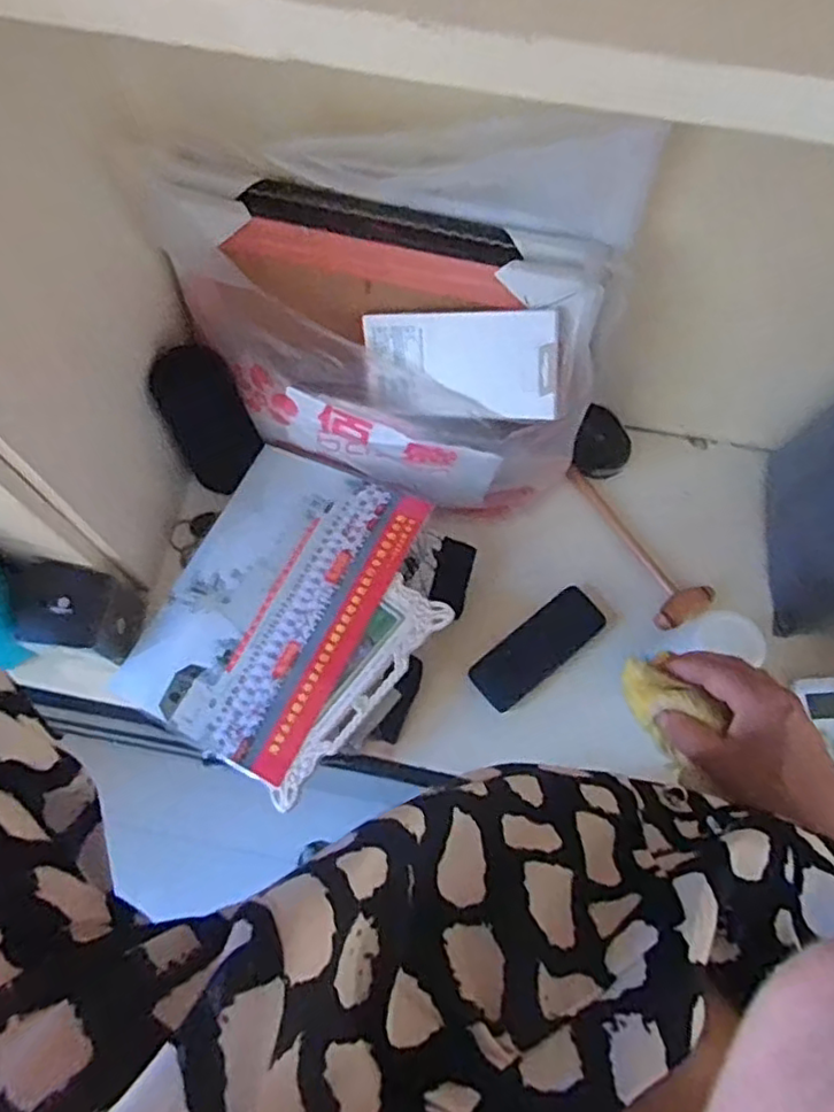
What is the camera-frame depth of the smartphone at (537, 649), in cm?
75.6
